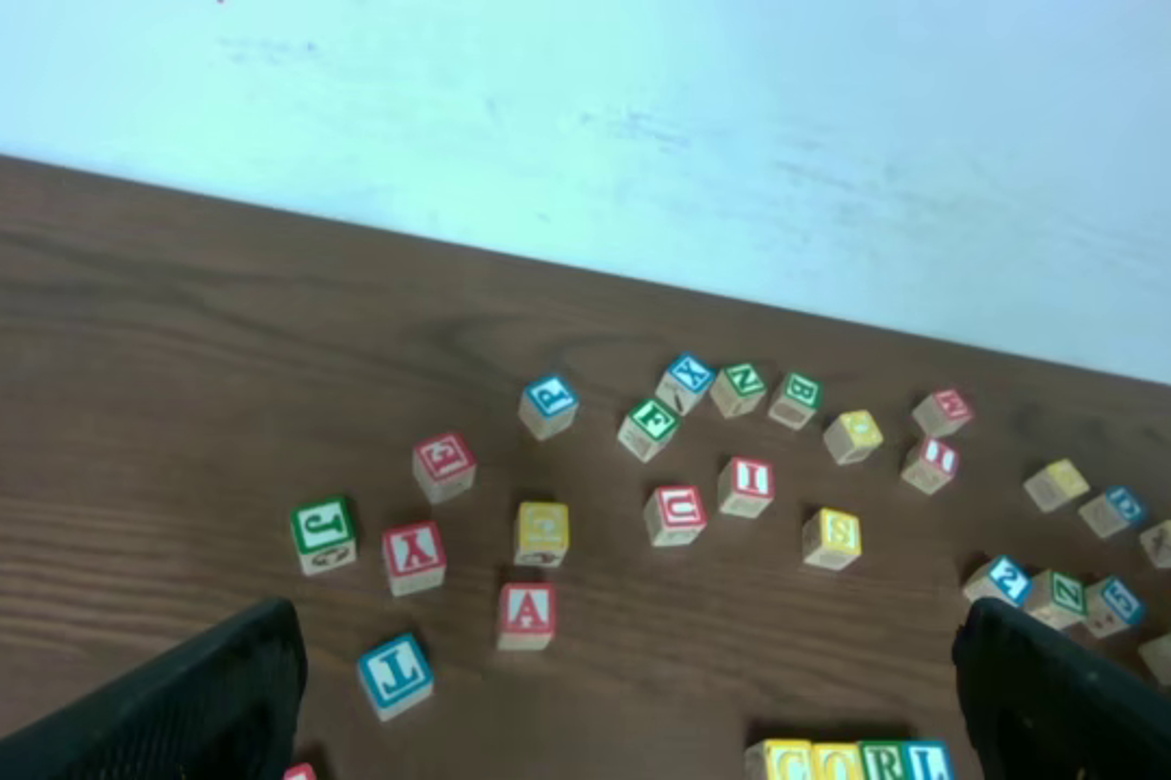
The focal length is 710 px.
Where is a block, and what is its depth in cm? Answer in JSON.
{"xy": [395, 672], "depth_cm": 36.8}
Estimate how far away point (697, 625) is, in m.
0.459
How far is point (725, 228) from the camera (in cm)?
59.3
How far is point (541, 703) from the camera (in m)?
0.407
